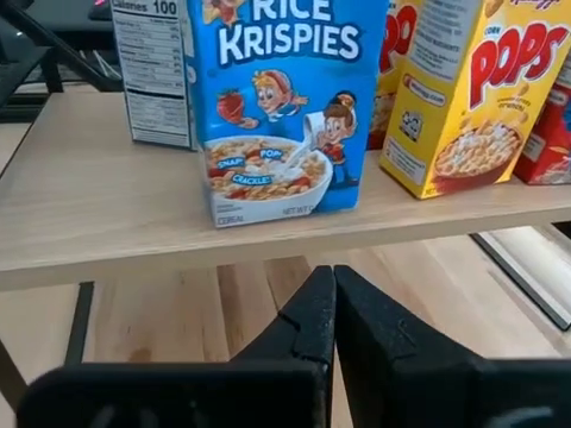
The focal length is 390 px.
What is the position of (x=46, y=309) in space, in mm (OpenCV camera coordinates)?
(-194, 78, 319)

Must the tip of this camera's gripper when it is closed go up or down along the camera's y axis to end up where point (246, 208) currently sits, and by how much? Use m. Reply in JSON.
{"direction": "up", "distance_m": 0.021}

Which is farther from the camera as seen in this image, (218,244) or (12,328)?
(12,328)

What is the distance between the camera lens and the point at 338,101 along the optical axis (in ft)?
0.534

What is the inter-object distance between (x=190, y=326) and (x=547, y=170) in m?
0.279

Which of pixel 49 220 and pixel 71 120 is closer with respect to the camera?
pixel 49 220

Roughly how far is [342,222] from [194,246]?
7.2 centimetres

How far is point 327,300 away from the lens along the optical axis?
0.263 ft

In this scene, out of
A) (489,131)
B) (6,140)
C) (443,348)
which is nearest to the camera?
(443,348)

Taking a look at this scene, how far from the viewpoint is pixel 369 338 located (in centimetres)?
6.7

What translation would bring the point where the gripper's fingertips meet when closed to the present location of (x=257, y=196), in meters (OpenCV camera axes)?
(-0.027, -0.026, 0.066)

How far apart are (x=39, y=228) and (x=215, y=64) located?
0.109 m

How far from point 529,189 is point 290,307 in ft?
0.718

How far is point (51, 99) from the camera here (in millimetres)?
287

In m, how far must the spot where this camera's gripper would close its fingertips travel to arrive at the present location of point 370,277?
0.274

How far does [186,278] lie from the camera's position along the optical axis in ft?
1.166

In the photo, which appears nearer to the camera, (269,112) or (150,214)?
(269,112)

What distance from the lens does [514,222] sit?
0.708ft

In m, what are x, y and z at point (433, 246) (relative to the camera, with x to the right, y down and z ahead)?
(0.163, 0.036, 0.416)

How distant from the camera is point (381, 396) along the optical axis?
2.45 inches

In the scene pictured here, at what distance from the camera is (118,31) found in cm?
20.5

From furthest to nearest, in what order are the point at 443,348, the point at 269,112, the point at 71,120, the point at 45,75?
the point at 45,75, the point at 71,120, the point at 269,112, the point at 443,348

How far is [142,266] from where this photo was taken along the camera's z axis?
167 mm

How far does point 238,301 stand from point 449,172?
0.210 metres

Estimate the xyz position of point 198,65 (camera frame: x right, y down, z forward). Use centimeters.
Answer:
(-3.1, -5.3, 13.9)

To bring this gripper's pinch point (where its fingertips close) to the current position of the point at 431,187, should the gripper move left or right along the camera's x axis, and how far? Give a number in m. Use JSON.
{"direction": "right", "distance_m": 0.065}

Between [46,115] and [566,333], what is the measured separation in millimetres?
450
